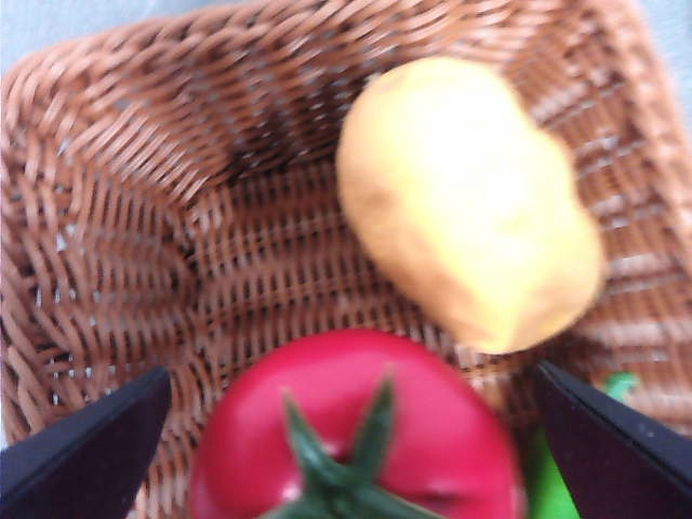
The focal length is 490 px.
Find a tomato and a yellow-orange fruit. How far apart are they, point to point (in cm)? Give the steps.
Tomato: at (353, 433), depth ~ 11.4 cm
Yellow-orange fruit: at (466, 195), depth ~ 13.3 cm
Offset in the image plane ~ 6.5 cm
Depth offset = 13.3 - 11.4 = 1.9 cm
Total distance = sqrt(offset in the image plane**2 + depth offset**2) = sqrt(6.5**2 + 1.9**2) = 6.8 cm
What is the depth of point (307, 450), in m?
0.110
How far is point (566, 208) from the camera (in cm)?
14.0
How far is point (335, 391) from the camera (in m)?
0.117
